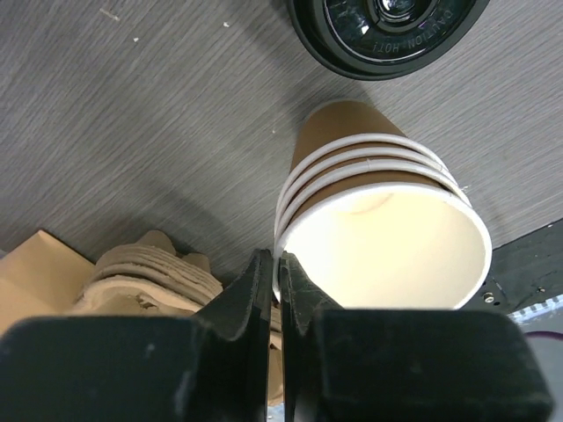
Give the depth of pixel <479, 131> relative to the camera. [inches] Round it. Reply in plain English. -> From where the picture was taken, pixel <479, 131> is about 10 inches away.
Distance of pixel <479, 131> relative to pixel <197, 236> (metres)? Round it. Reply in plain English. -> Pixel <479, 131> lies at a distance from pixel <197, 236> of about 0.24 metres.
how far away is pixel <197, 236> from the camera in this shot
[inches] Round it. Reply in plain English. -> The range from the camera to pixel <197, 236> is 12 inches.
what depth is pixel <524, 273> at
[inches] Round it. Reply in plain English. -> Pixel <524, 273> lies at roughly 13 inches from the camera.
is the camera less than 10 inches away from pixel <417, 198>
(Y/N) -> Y
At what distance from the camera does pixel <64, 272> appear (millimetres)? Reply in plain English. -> Pixel <64, 272> has a depth from the camera of 297 millimetres.
